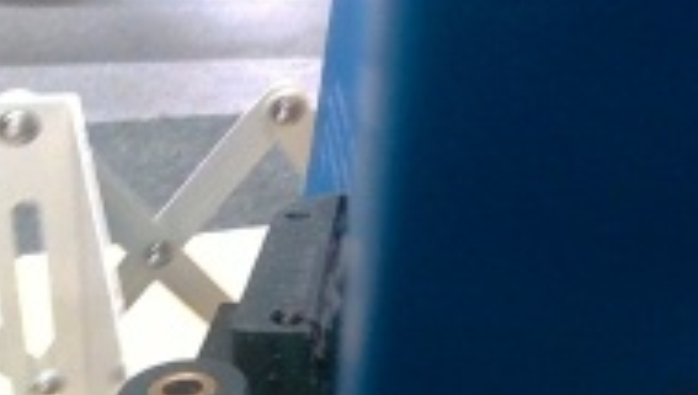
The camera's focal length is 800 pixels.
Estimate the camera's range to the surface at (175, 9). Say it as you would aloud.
One hundred eighty-five centimetres

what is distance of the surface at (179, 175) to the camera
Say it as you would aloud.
One hundred forty centimetres

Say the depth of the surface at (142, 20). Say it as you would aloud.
One hundred seventy-nine centimetres

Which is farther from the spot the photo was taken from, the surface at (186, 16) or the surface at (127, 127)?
The surface at (186, 16)

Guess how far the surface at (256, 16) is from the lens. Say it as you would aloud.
One hundred eighty-eight centimetres

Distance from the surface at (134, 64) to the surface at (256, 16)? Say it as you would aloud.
Thirty-five centimetres

